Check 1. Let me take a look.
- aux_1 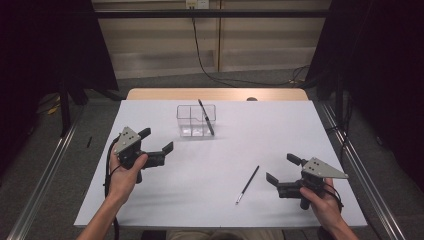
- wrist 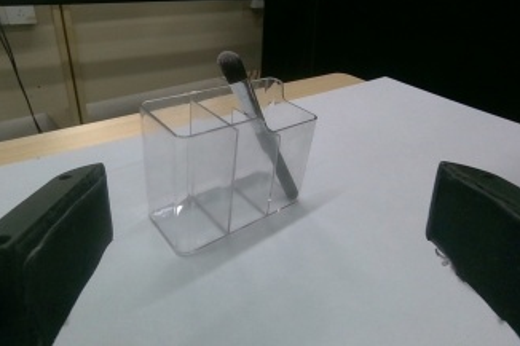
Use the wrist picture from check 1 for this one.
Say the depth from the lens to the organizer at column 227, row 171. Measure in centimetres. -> 23.8 centimetres
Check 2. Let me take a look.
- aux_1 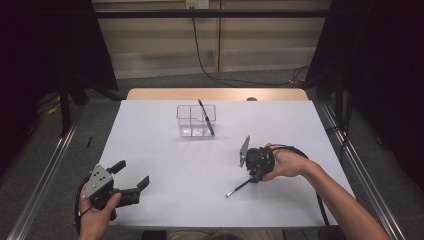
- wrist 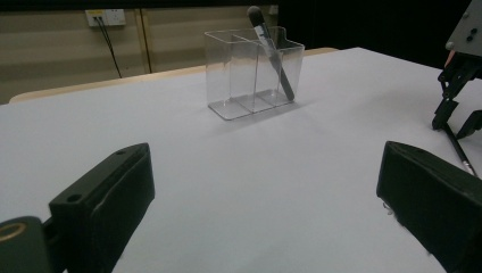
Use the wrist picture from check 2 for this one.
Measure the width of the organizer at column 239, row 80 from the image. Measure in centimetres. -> 13.1 centimetres
